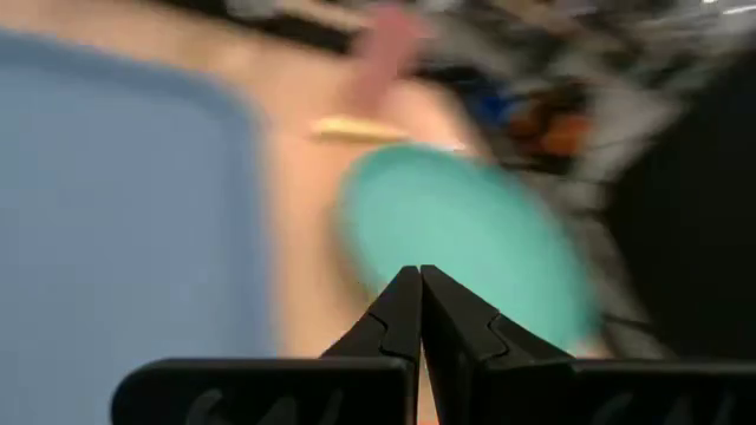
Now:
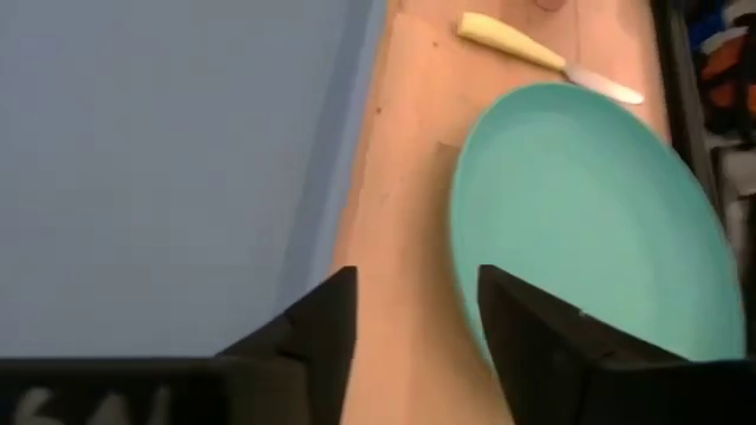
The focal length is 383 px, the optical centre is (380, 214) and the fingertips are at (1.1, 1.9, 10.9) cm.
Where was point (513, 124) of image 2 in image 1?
[378, 179]
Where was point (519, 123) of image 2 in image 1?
[382, 177]
